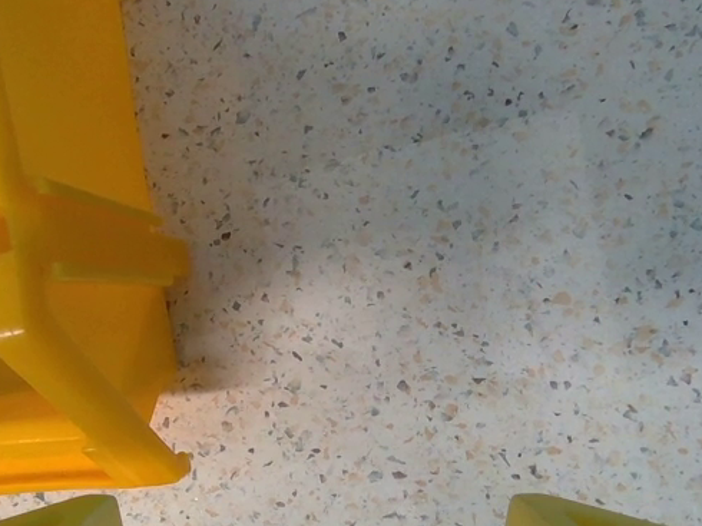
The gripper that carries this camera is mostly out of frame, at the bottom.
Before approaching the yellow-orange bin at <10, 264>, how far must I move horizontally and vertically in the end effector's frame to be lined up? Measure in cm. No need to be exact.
left by 5 cm / up by 4 cm
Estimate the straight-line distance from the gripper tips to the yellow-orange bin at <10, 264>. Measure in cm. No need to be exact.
6 cm
